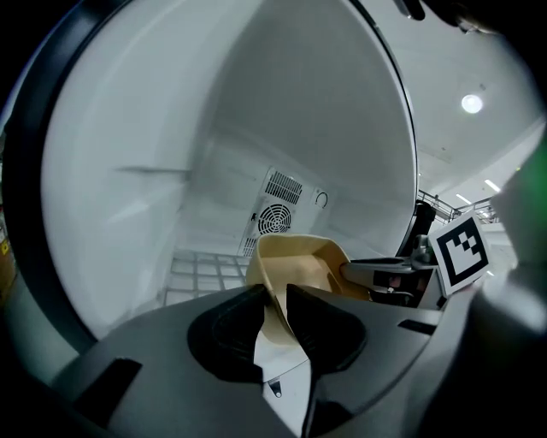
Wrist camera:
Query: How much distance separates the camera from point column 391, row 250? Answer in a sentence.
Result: It's 226 mm away.
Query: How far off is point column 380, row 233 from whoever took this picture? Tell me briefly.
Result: 249 mm from the camera.
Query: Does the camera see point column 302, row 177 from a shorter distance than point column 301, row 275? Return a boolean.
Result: False
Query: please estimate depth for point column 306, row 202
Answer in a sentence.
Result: The camera is 314 mm from point column 306, row 202.
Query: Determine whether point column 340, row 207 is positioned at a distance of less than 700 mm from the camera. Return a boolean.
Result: True
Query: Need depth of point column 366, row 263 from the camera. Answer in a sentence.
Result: I'd estimate 164 mm.
